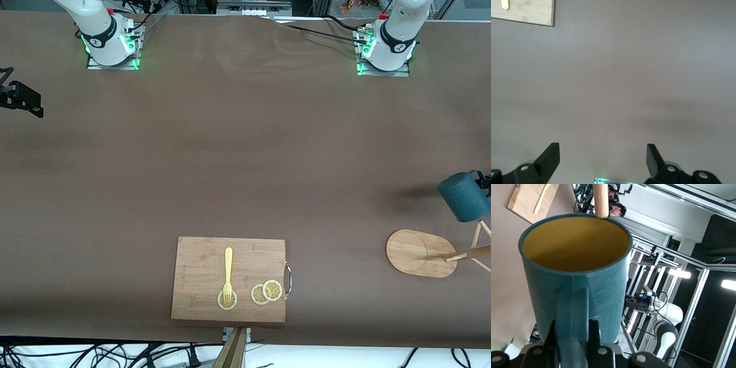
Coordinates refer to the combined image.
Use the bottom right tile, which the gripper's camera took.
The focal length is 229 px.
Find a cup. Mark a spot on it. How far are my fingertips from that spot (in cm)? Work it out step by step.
Where the fingertips would meet: at (575, 332), depth ≈ 16.4 cm
Cup: at (576, 273), depth ≈ 13.4 cm
Forward = object depth − fingertip depth = 13.4 − 16.4 = -3.0 cm
Right of the fingertips ≈ 0.3 cm
Down from the fingertips ≈ -4.6 cm
Distance = √(forward² + right² + down²) = √((-3.0)² + 0.3² + (-4.6)²) = 5.5 cm
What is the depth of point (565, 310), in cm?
12.6
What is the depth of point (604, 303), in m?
0.15
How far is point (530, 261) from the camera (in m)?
0.14
